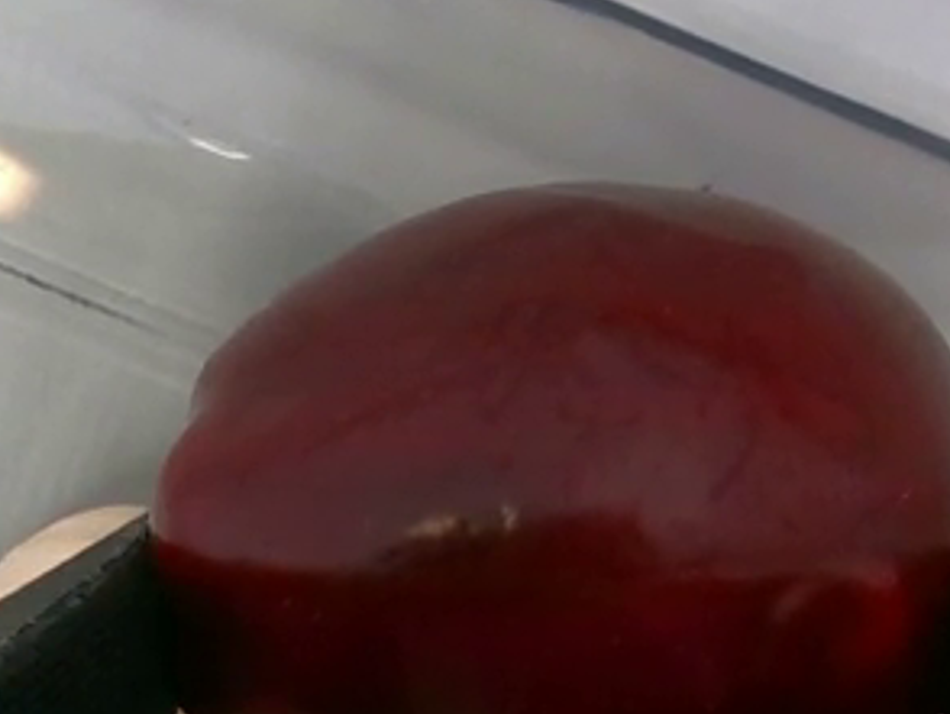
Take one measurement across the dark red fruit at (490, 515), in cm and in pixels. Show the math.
True size ≈ 7.7 cm
Opposite edges: (179, 442), (941, 621)
Size in pixels = √((941 − 179)² + (621 − 442)²) = 783 px
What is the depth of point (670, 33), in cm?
17.8
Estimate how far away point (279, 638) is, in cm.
11.9
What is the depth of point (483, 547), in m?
0.11
